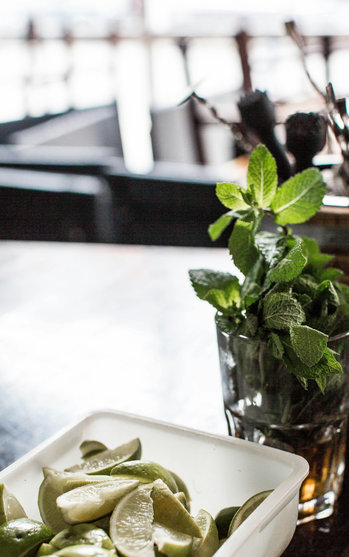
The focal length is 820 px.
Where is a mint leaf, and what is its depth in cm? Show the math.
Location: (262, 176)
Edge pixels: (260, 144), (264, 206)
Size in pixels = √((264 - 260)² + (206 - 144)²) = 62 px
Real size ≈ 4.2 cm
Depth = focal length · real size / size in pixels = 820 · 4.2 / 62 = 55.5 cm
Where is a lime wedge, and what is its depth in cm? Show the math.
Location: (93, 501)
Edge pixels: (61, 513), (138, 483)
Size in pixels = √((138 - 61)² + (513 - 483)²) = 83 px
Real size ≈ 4.7 cm
Depth = focal length · real size / size in pixels = 820 · 4.7 / 83 = 46.4 cm
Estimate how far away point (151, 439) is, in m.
0.560
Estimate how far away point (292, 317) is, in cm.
50.5
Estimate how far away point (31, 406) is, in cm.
72.4
